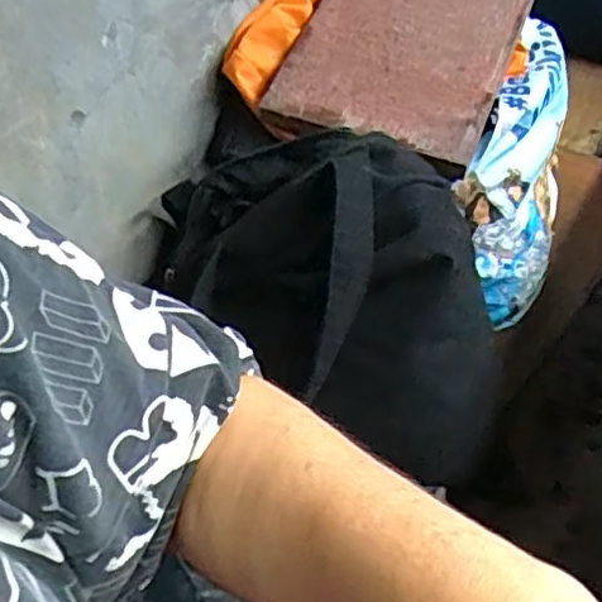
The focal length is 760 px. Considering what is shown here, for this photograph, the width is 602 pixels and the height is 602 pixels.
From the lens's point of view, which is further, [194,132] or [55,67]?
[194,132]

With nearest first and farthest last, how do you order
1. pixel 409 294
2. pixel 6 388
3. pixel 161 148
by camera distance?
1. pixel 6 388
2. pixel 409 294
3. pixel 161 148

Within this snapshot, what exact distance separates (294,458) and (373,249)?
25.9 centimetres

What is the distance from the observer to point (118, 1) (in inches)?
23.17

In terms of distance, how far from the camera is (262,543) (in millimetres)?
288

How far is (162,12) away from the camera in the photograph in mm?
625

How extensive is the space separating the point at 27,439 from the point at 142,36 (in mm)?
454

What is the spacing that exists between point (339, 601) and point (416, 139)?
16.69 inches

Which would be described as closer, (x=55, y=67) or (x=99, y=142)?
(x=55, y=67)

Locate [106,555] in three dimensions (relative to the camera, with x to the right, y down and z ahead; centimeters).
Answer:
(-7.3, 9.6, 29.1)

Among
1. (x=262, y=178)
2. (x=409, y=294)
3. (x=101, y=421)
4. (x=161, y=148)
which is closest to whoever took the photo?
(x=101, y=421)

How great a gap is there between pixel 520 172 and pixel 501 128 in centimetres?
5.4

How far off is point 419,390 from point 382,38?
33.0 cm

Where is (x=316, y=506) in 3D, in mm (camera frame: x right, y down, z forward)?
(6, 74, 273)

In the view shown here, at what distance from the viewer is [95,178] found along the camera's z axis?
0.628m

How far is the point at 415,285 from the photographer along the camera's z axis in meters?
0.527

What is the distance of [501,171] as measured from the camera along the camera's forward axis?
628 millimetres

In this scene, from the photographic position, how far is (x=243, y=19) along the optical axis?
2.354 ft

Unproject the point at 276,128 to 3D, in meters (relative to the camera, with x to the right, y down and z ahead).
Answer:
(-0.021, -0.148, 0.650)

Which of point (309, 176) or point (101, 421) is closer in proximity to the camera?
point (101, 421)

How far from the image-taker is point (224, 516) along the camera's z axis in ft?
0.986

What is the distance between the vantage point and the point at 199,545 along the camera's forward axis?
1.039 ft

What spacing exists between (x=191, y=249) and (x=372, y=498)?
0.417 m
